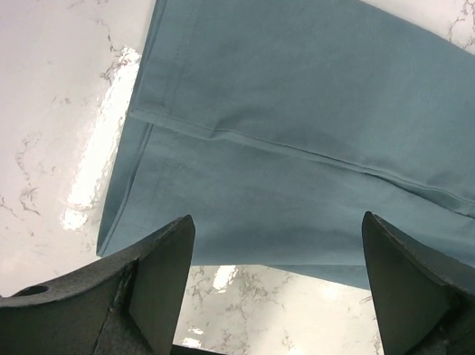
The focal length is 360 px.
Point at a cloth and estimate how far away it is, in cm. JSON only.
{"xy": [296, 110], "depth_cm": 28.3}
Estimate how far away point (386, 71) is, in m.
0.29
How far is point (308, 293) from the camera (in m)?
0.34
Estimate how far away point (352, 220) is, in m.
0.33
